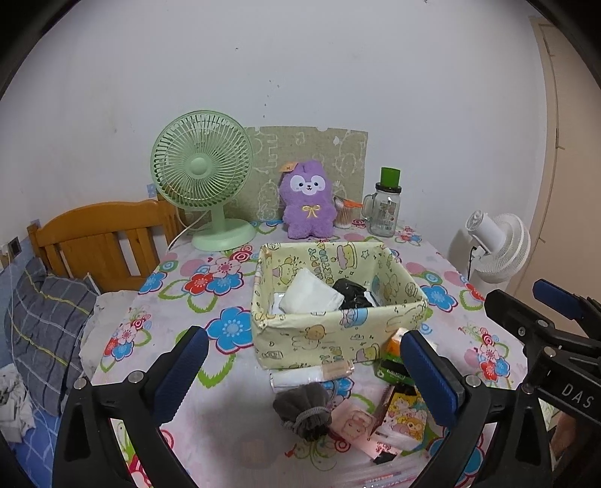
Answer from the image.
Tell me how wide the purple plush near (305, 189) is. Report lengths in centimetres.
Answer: 12.4 centimetres
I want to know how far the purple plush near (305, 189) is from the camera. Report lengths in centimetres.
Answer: I'd estimate 57.0 centimetres.
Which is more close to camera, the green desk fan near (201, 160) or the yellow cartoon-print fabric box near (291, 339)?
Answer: That would be the yellow cartoon-print fabric box.
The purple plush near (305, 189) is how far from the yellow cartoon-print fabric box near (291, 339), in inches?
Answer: I get 17.0 inches.
